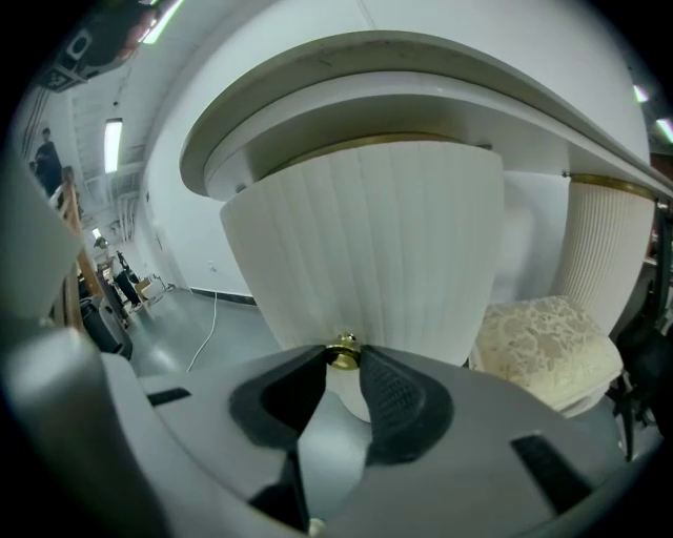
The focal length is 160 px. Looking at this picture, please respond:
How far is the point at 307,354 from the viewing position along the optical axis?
9.4 centimetres

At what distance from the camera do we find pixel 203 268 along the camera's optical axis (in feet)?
4.455

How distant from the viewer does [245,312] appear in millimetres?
1158

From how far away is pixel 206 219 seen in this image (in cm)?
104.8

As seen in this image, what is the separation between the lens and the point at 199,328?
100.0cm

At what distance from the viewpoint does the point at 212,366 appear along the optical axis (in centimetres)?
68.6

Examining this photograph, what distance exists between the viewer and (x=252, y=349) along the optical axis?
80.9cm

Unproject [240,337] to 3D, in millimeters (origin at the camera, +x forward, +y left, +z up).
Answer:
(904, 679, -472)

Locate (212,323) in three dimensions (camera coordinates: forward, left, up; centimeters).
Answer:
(105.6, 106.2, -46.0)

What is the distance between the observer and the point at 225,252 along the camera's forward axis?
1121 mm

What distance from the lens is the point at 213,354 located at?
0.769 metres

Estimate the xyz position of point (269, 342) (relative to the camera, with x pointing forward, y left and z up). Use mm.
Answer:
(856, 434, -450)
